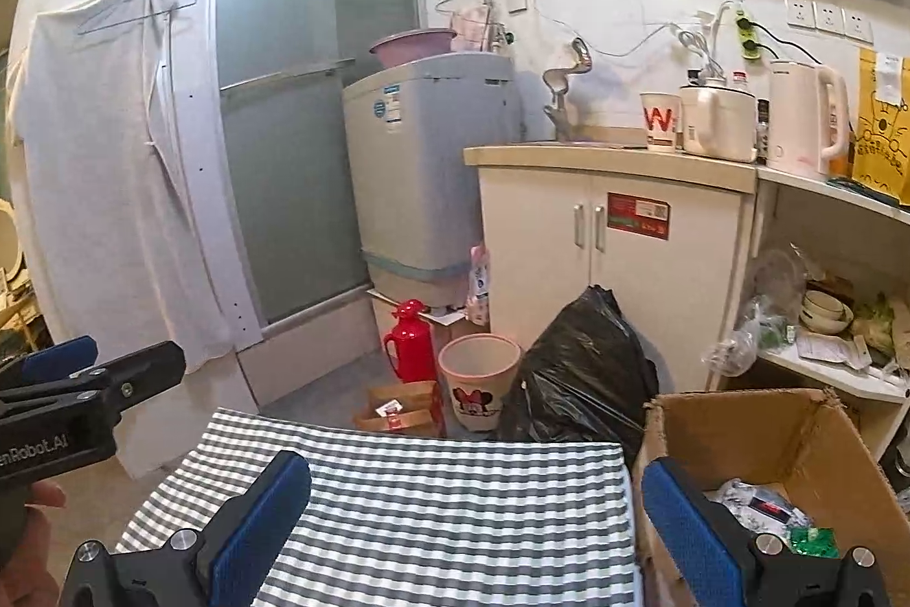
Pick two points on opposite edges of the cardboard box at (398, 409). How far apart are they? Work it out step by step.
True span ≈ 18.6 cm
Opposite edges: (366, 409), (440, 409)
Span in the image = 440 - 366 = 74 px
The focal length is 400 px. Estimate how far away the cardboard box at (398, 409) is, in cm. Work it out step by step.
Depth = focal length × true span / span in the image = 400 × 18.6 / 74 = 100.5 cm
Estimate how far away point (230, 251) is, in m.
1.124
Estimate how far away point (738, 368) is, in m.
0.644
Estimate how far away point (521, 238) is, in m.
1.017
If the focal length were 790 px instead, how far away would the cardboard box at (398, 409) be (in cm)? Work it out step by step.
Depth = focal length × true span / span in the image = 790 × 18.6 / 74 = 198.6 cm
